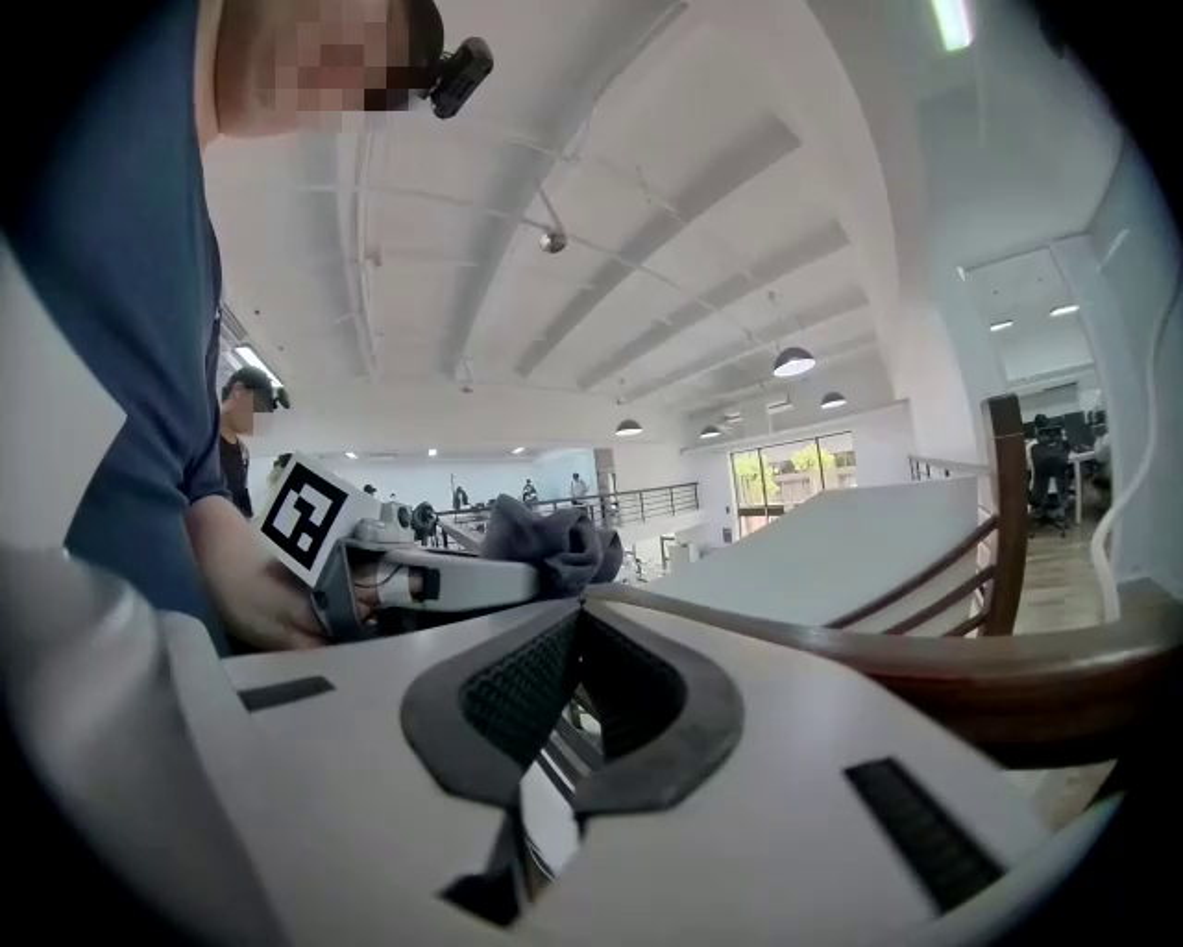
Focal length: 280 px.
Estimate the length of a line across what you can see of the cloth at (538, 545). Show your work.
Actual size ~ 10.2 cm
Edge pixels: (487, 533), (620, 566)
Size in pixels = sqrt((620 - 487)**2 + (566 - 533)**2) = 137 px
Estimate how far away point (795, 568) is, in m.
1.336
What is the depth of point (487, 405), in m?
5.098
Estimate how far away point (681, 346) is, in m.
4.628
